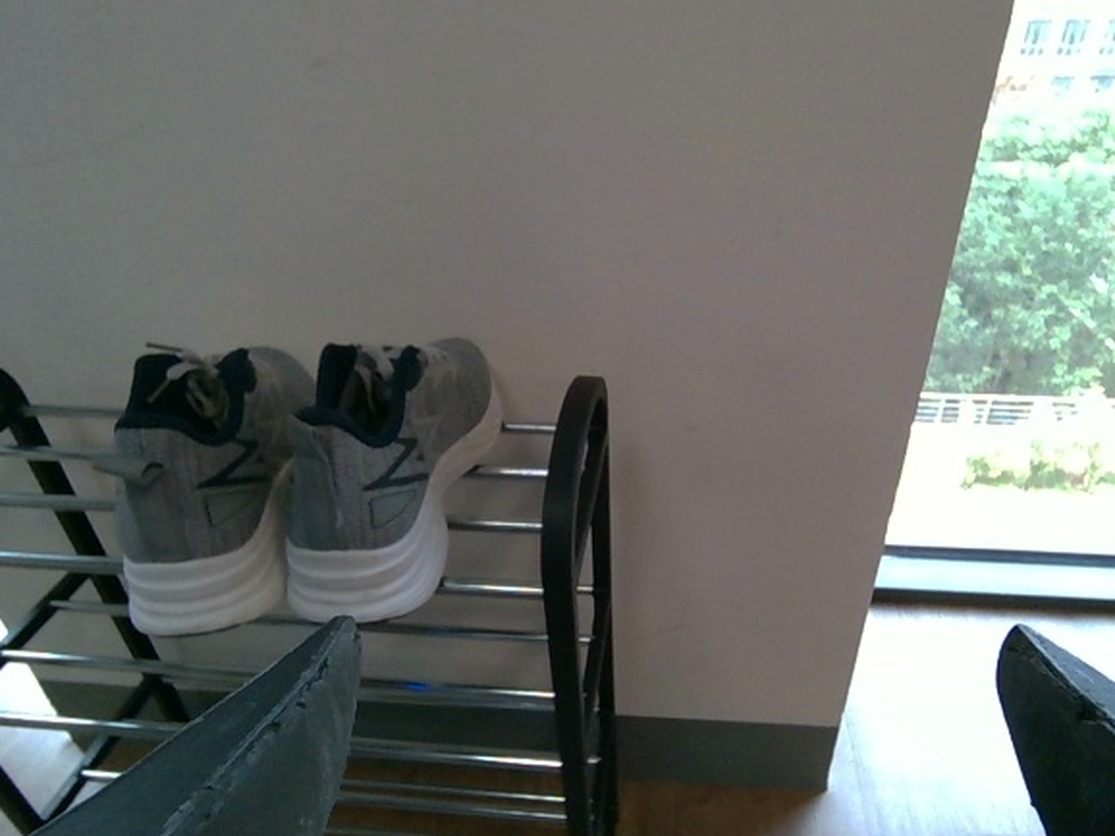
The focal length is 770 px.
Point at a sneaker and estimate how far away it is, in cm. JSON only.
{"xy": [406, 419], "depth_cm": 38.8}
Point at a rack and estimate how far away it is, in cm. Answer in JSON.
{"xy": [435, 831], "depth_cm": 81.2}
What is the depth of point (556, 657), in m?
0.40
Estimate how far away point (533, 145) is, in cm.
49.2
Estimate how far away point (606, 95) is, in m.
0.47
